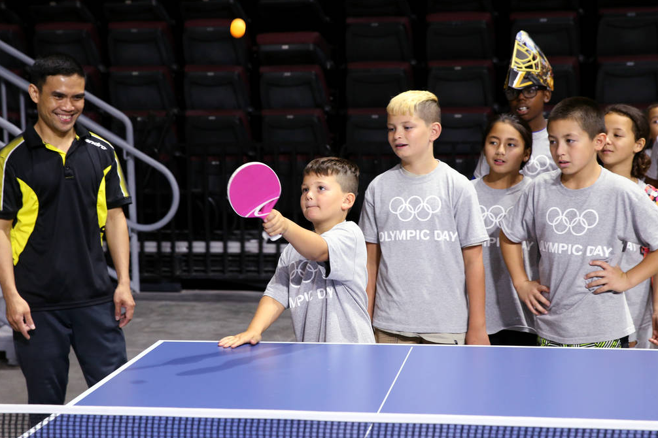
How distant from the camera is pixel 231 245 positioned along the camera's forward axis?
7.18 metres

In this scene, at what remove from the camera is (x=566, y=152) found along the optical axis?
106 inches

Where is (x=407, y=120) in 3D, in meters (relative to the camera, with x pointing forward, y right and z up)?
(2.83, 0.30, 0.38)

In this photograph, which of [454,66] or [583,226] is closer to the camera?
[583,226]

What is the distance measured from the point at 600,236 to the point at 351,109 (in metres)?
5.20

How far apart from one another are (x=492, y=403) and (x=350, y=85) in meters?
6.19

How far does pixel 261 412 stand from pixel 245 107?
21.0ft

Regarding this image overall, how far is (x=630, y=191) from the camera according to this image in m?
2.65

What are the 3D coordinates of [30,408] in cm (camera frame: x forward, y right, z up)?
(172, -69, -44)

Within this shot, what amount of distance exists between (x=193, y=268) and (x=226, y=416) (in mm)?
5622

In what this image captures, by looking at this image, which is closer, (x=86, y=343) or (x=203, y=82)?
(x=86, y=343)

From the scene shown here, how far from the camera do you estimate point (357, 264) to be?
2.49 meters

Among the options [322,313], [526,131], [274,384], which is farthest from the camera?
[526,131]

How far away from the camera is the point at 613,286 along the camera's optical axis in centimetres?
261

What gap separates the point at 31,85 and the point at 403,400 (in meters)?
2.05

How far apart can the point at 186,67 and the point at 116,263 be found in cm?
497

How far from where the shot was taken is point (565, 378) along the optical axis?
196 cm

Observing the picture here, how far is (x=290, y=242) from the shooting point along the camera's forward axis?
2211 millimetres

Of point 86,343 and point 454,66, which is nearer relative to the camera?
point 86,343

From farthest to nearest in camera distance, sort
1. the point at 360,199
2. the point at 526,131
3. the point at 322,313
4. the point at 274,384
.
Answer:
the point at 360,199 > the point at 526,131 > the point at 322,313 > the point at 274,384

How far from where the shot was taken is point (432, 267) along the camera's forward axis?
2.81m

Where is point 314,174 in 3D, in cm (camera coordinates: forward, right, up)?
(254, -5, 15)

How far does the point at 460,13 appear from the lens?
7545mm
